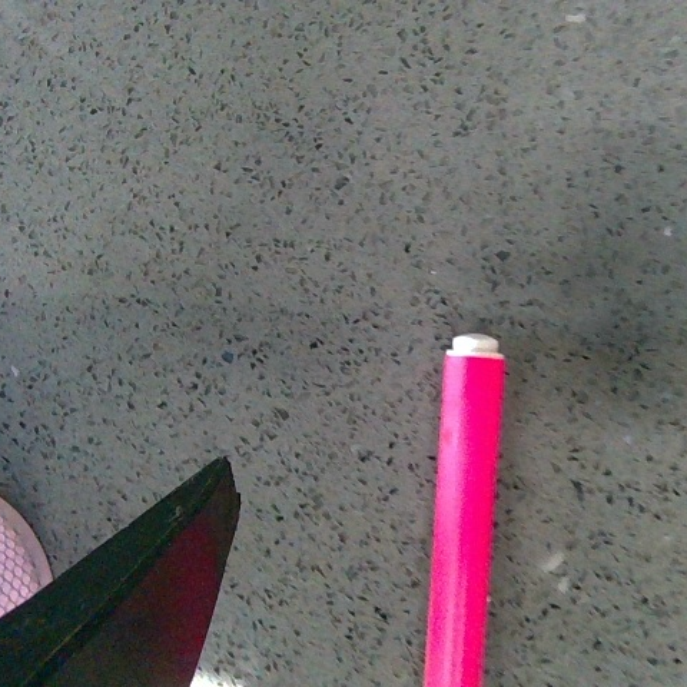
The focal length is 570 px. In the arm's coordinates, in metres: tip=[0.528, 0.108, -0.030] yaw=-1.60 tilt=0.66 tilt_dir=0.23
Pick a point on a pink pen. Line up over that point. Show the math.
Pink pen: at (474, 364)
Spot straight below the gripper: (477, 459)
Offset right in the image ≈ -0.001 m
Offset up in the image ≈ 0.024 m
Image right, in the arm's axes = (cos(yaw), sin(yaw)) = (cos(-1.60), sin(-1.60)) = (-0.029, -1.000)
Image up, in the arm's axes = (-sin(yaw), cos(yaw)) = (1.000, -0.029)
Move = offset right × image right + offset up × image up = -0.001 × (-0.029, -1.000) + 0.024 × (1.000, -0.029) = (0.024, 0.000) m
Target = tip + move = (0.528, 0.108) + (0.024, 0.000) = (0.552, 0.108) m
Distance to move = √(0.024² + 0.000²) = 0.024 m
Lined up before moving (within 0.02 m)? 0.024 ≥ 0.02, so no
